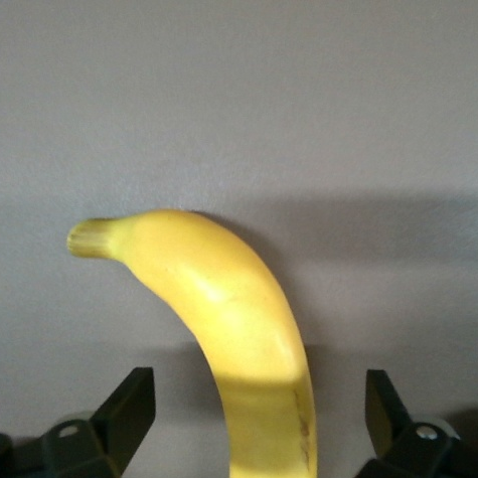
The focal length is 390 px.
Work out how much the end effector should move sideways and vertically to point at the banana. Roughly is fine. left: 2 centimetres; up: 6 centimetres
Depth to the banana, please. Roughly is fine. about 15 centimetres
